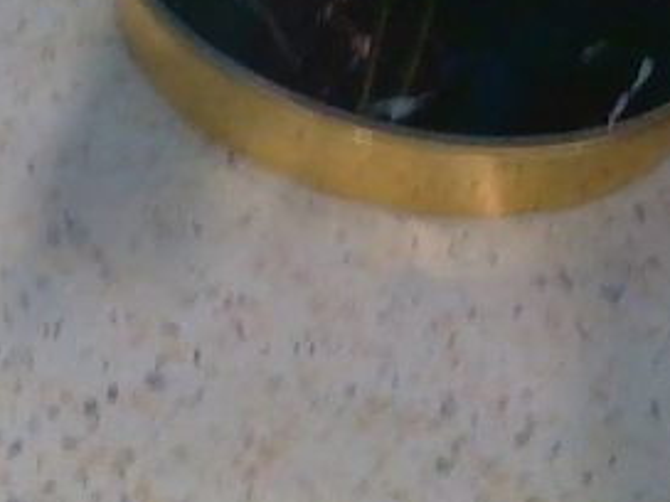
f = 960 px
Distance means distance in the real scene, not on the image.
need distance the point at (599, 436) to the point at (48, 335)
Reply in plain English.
roughly 0.103 metres
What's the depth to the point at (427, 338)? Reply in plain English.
Somewhere near 0.187 metres.
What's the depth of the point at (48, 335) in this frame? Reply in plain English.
Its depth is about 0.174 metres.
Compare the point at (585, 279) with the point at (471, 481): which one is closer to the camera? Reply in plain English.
The point at (471, 481), by the look of it.
